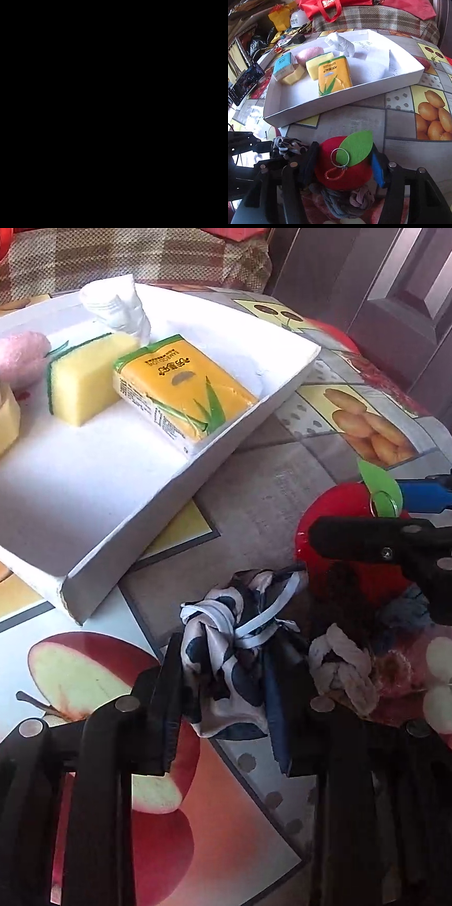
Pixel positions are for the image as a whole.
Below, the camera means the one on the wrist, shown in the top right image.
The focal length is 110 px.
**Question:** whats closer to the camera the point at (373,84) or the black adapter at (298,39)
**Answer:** the point at (373,84)

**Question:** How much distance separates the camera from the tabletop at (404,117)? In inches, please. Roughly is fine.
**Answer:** about 6 in

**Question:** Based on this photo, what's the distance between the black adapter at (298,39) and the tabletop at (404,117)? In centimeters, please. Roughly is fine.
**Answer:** about 51 cm

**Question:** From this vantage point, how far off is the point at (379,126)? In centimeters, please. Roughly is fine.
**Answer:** about 15 cm

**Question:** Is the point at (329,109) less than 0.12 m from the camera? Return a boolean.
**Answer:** false

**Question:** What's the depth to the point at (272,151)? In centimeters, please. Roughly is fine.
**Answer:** about 13 cm

